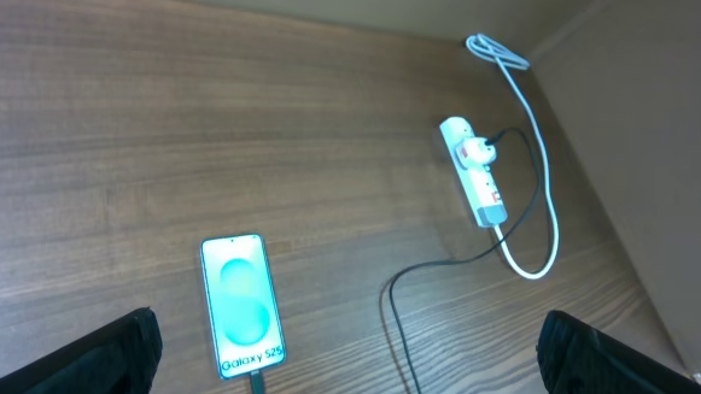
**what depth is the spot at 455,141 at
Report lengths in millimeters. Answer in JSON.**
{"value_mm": 688}

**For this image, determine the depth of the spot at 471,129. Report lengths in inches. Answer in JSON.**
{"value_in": 27.9}

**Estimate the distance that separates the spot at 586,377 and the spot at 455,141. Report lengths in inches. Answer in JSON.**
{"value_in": 25.2}

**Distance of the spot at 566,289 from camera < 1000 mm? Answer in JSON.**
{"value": true}

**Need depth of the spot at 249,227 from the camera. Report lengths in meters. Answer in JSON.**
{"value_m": 0.469}

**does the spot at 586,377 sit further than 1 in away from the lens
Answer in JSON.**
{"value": true}

